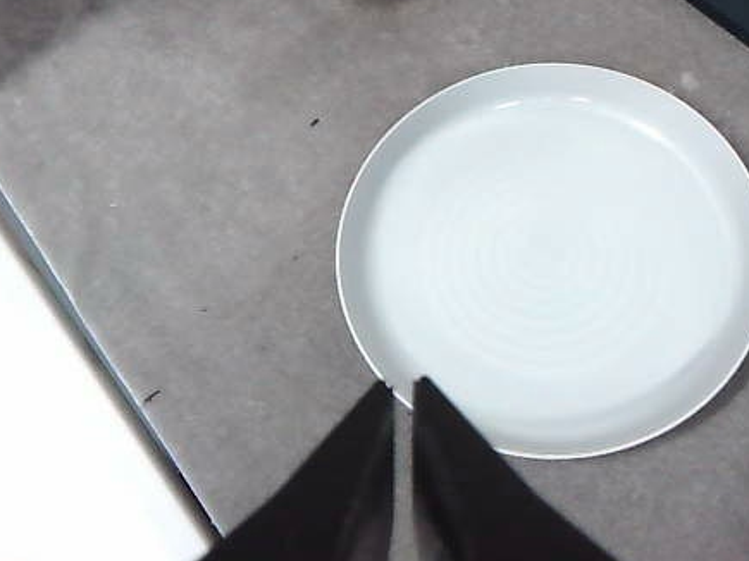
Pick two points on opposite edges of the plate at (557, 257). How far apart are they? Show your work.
Actual span: about 18.7 cm
Opposite edges: (365, 159), (745, 356)
Apparent span = sqrt((745 - 365)^2 + (356 - 159)^2) = 428 px
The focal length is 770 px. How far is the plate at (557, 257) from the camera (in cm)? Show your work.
Distance = focal length * actual span / apparent span = 770 * 18.7 / 428 = 33.6 cm
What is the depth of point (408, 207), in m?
0.375
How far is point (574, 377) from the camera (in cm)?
33.0
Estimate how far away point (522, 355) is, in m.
0.338
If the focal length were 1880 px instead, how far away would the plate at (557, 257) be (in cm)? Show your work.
Distance = focal length * actual span / apparent span = 1880 * 18.7 / 428 = 82.1 cm
